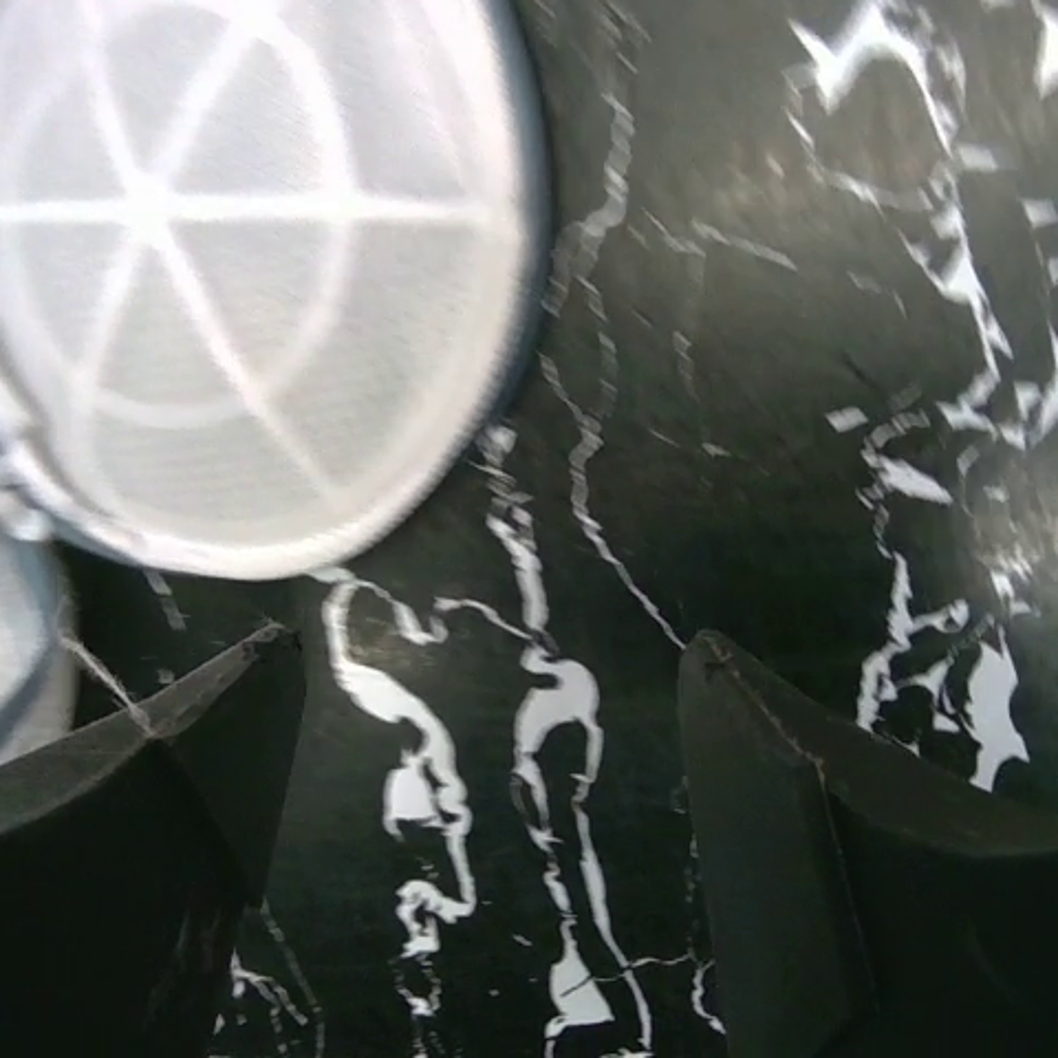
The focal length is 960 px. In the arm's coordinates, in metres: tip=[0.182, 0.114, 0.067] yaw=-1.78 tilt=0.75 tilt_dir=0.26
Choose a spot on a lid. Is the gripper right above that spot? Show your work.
Lid: at (232, 210)
Where the gripper would land: (603, 565)
Gap right in the image ≈ -0.075 m
Gap up in the image ≈ 0.073 m
Image right, in the arm's axes = (cos(yaw), sin(yaw)) = (cos(-1.78), sin(-1.78)) = (-0.208, -0.978)
Image up, in the arm's axes = (-sin(yaw), cos(yaw)) = (0.978, -0.208)
Move = gap right × image right + gap up × image up = -0.075 × (-0.208, -0.978) + 0.073 × (0.978, -0.208) = (0.087, 0.058) m
New position = tip + move = (0.182, 0.114) + (0.087, 0.058) = (0.269, 0.172) m
Length of the move = √(0.087² + 0.058²) = 0.105 m
Lined up (within 0.02 m)? 0.105 ≥ 0.02, so no
